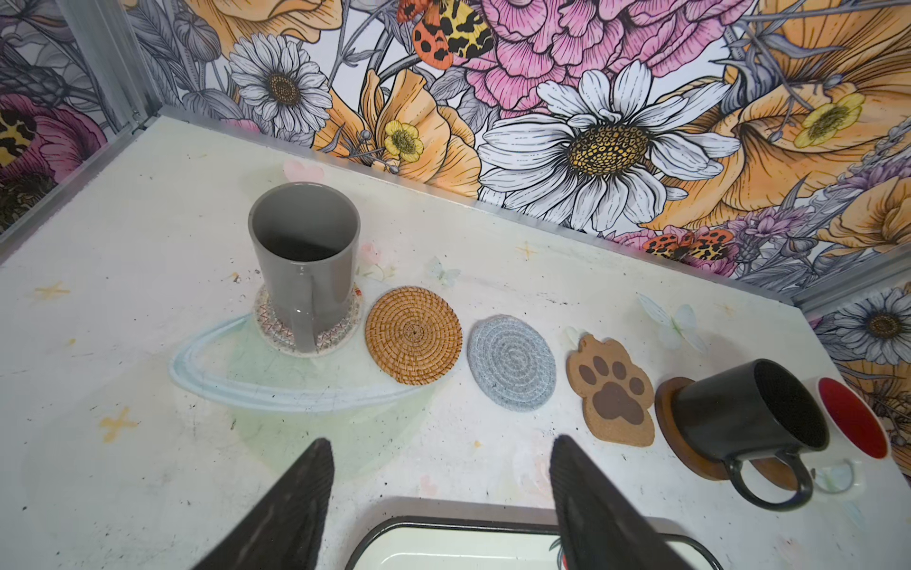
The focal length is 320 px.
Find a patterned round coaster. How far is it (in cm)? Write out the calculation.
Position in the image: (413, 321)
Opposite edges: (380, 297), (446, 372)
Size in the image = sqrt((446 - 380)^2 + (372 - 297)^2) = 100 px
Real size ≈ 10.8 cm
Depth = focal length * real size / size in the image = 320 * 10.8 / 100 = 34.6 cm
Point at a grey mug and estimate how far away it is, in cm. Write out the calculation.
Position in the image: (302, 220)
Opposite edges: (292, 183), (334, 325)
Size in the image = sqrt((334 - 292)^2 + (325 - 183)^2) = 148 px
Real size ≈ 12.7 cm
Depth = focal length * real size / size in the image = 320 * 12.7 / 148 = 27.5 cm
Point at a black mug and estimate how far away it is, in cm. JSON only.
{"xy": [745, 414], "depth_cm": 31.7}
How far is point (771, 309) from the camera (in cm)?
58.7
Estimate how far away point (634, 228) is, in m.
0.561
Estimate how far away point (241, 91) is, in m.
0.439
